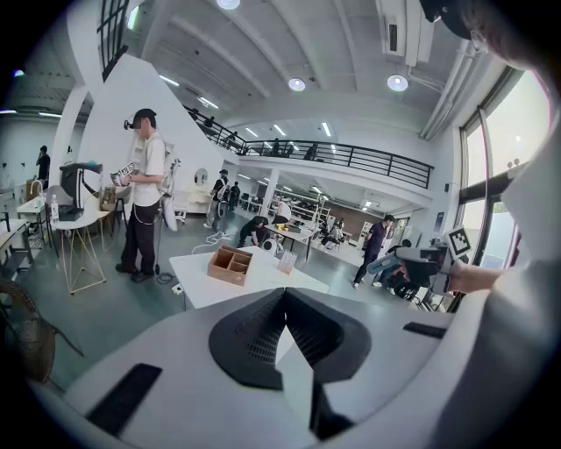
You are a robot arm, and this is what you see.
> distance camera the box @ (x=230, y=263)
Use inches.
Looks like 25.1 inches.
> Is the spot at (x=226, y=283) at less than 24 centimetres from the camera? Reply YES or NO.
NO
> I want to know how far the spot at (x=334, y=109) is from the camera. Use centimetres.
It's 384.8 centimetres away.
